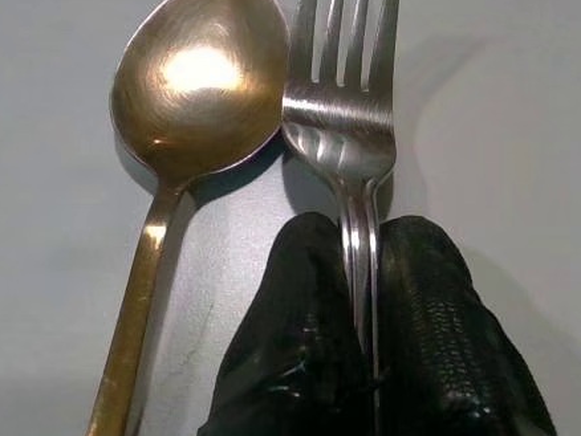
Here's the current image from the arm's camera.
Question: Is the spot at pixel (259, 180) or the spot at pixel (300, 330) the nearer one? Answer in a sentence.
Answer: In this photo, of the spot at pixel (259, 180) and the spot at pixel (300, 330), the one closer to the camera is the spot at pixel (300, 330).

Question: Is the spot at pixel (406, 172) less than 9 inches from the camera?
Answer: Yes.

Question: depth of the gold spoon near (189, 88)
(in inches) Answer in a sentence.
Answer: The image puts the gold spoon near (189, 88) at a depth of 4.8 inches.

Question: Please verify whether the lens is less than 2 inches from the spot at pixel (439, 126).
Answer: No.

